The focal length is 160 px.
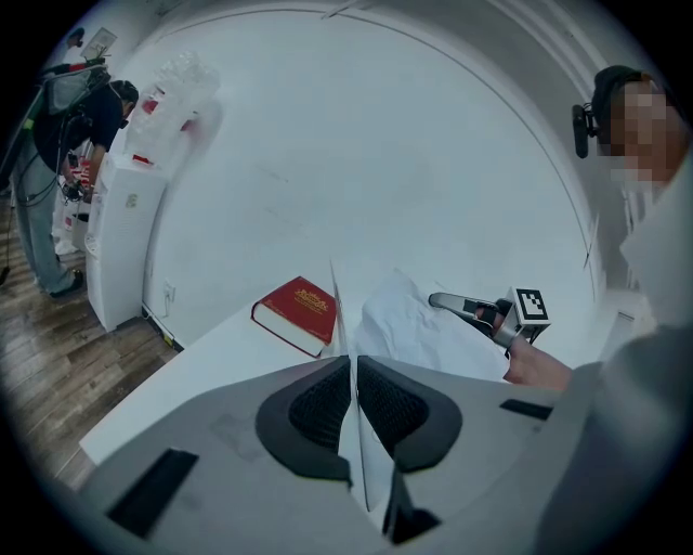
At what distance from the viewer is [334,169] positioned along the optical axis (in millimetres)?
491

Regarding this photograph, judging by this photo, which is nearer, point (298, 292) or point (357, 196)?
point (298, 292)

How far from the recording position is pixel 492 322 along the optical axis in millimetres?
191

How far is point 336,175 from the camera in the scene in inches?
19.48

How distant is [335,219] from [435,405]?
1.762ft

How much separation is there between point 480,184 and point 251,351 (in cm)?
90.2

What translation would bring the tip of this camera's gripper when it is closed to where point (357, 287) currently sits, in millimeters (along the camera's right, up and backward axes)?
(23, 11, -461)

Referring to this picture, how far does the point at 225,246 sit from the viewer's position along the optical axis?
530mm

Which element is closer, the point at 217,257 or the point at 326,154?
the point at 326,154

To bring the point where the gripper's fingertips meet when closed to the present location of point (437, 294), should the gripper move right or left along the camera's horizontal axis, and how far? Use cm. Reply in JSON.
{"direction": "right", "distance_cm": 14.2}

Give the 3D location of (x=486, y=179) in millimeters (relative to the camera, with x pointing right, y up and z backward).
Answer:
(564, 395, -493)

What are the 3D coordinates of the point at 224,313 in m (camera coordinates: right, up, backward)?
(-0.520, -0.160, -0.579)

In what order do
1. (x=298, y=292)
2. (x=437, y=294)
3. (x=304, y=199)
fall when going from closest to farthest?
1. (x=437, y=294)
2. (x=298, y=292)
3. (x=304, y=199)

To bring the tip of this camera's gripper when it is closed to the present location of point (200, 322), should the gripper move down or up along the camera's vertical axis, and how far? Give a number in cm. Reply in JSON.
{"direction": "down", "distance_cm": 16.3}

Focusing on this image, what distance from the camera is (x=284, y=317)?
301 millimetres

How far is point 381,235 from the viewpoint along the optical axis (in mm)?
538

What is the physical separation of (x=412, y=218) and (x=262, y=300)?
0.514m

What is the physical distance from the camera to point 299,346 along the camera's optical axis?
0.312 meters

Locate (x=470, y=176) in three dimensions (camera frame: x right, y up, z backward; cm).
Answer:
(47.5, 39.0, -49.3)

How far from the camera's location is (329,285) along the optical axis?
568mm

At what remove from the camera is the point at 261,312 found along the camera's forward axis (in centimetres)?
29.9

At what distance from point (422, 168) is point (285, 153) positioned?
487 millimetres

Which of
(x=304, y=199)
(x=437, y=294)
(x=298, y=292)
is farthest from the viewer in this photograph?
(x=304, y=199)

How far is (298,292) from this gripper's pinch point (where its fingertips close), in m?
0.379

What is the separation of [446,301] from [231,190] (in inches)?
29.13

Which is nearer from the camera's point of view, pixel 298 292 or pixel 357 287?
pixel 298 292

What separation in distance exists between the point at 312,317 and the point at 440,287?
48.3 centimetres
